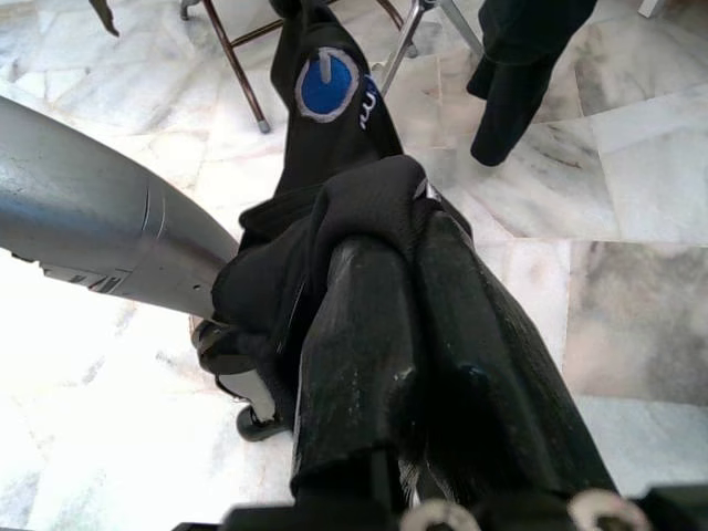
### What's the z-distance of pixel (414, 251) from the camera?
Depth: 7.0 cm.

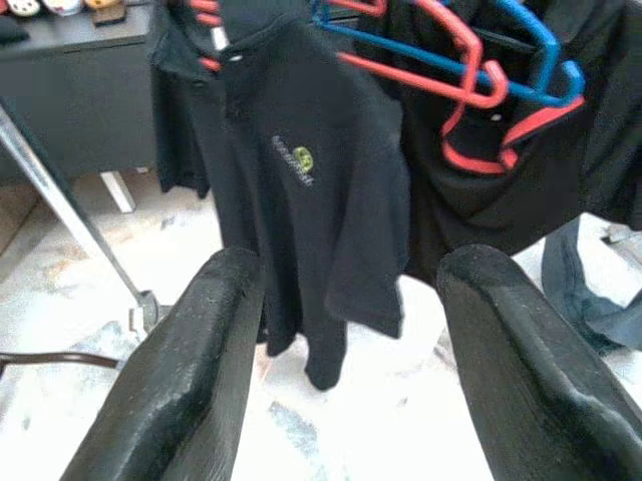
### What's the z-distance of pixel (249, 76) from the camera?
Depth: 36.5 cm.

